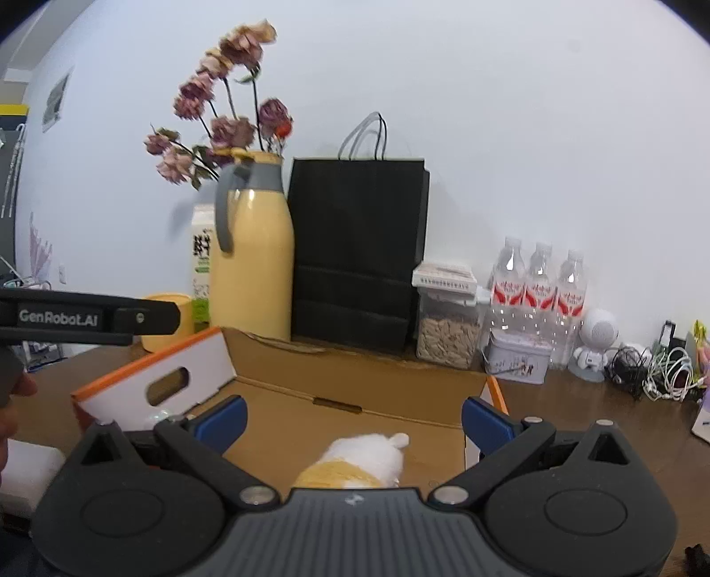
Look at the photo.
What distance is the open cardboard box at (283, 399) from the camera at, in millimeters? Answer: Depth: 376 mm.
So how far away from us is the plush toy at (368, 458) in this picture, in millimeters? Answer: Its depth is about 215 mm.
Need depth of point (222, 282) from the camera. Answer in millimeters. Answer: I'd say 465 mm.
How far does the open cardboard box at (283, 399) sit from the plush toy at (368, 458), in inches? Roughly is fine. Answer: Around 7 in, point to point.
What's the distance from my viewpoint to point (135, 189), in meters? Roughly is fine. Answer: It's 0.83 m away.
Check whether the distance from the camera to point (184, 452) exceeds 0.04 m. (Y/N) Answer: Y
